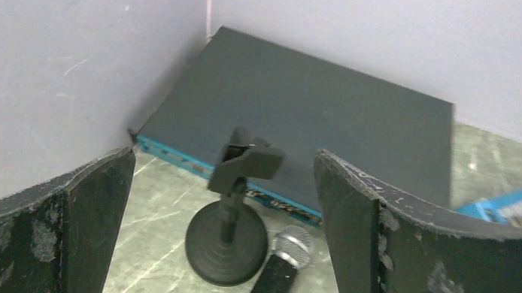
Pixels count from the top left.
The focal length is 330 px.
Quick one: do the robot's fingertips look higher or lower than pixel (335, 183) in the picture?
In the picture, the robot's fingertips appear higher than pixel (335, 183).
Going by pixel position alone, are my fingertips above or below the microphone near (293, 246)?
The fingertips appear above the microphone near (293, 246) in the photo.
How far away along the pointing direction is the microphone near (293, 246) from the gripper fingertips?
4.5 centimetres more.
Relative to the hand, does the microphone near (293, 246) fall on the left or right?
I'd say right.
